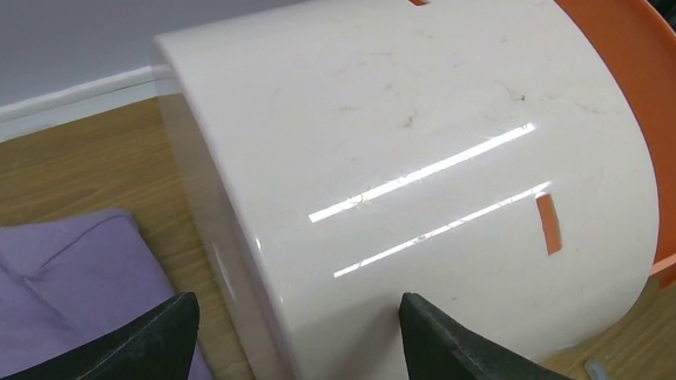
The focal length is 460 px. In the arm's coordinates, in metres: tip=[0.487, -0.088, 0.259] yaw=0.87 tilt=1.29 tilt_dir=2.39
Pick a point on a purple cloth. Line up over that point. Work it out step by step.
Purple cloth: at (28, 292)
Where the gripper would land: (297, 304)
Offset right in the image ≈ -0.166 m
Offset up in the image ≈ 0.055 m
Image right, in the arm's axes = (cos(yaw), sin(yaw)) = (cos(0.87), sin(0.87)) = (0.645, 0.764)
Image up, in the arm's axes = (-sin(yaw), cos(yaw)) = (-0.764, 0.645)
Move = offset right × image right + offset up × image up = -0.166 × (0.645, 0.764) + 0.055 × (-0.764, 0.645) = (-0.149, -0.091) m
New position = tip + move = (0.487, -0.088) + (-0.149, -0.091) = (0.338, -0.179) m
Distance to move = √((-0.149)² + (-0.091)²) = 0.175 m
Lined up already (within 0.02 m)? 0.175 ≥ 0.02, so no
